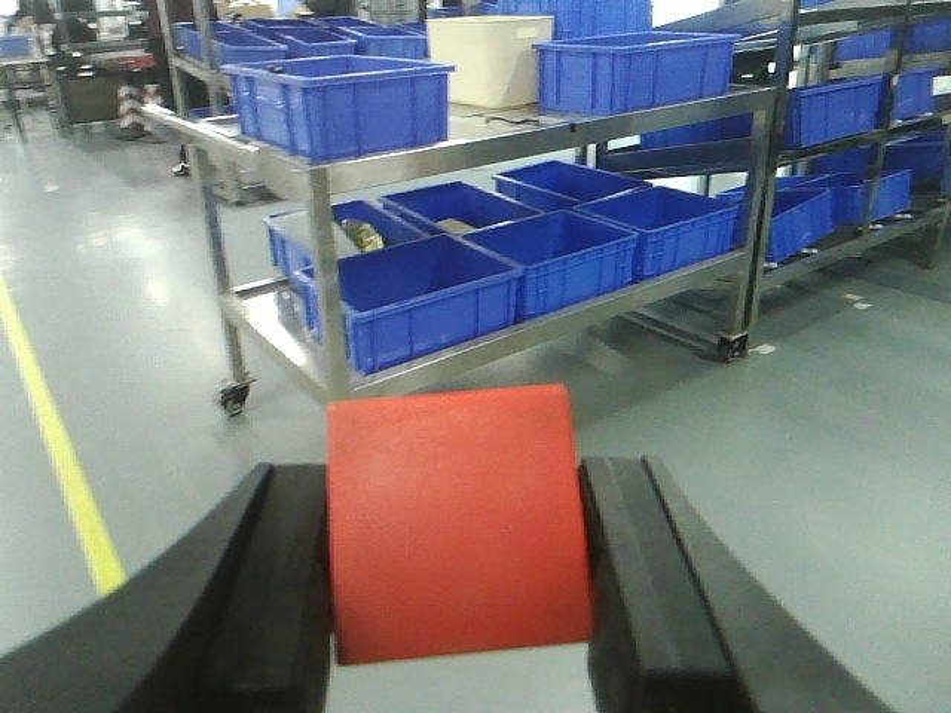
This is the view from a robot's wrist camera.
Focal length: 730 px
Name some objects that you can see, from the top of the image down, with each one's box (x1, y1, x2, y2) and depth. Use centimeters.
beige plastic crate: [426, 16, 554, 108]; 195.2 cm
blue plastic crate: [536, 33, 736, 114]; 176.7 cm
blue plastic crate: [223, 56, 452, 162]; 136.6 cm
blue plastic crate: [893, 68, 939, 120]; 273.1 cm
blue plastic crate: [785, 76, 883, 147]; 223.9 cm
metal shelf cart: [147, 88, 774, 413]; 224.0 cm
blue plastic crate: [493, 160, 652, 211]; 272.9 cm
blue plastic crate: [802, 171, 912, 224]; 273.5 cm
blue plastic crate: [380, 181, 539, 235]; 239.0 cm
blue plastic crate: [578, 187, 739, 279]; 207.6 cm
blue plastic crate: [464, 211, 637, 321]; 184.7 cm
blue plastic crate: [296, 236, 520, 374]; 158.8 cm

